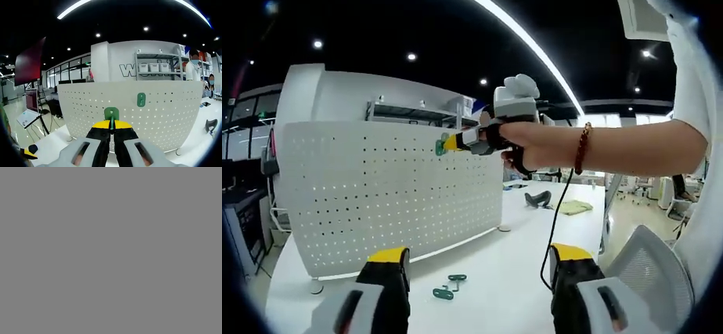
If I'm looking through this camera, how far away is the perforated mounting plate at column 163, row 114? Use mm. No need to be exact. Number only.
186
For this image, is the camera closer to point column 127, row 104 or not, when compared with point column 149, row 52?
Yes
Which is further into the scene, point column 155, row 41 or point column 155, row 98?
point column 155, row 41
Answer this for the image: point column 142, row 110 closer to the camera than point column 72, row 126?
Yes
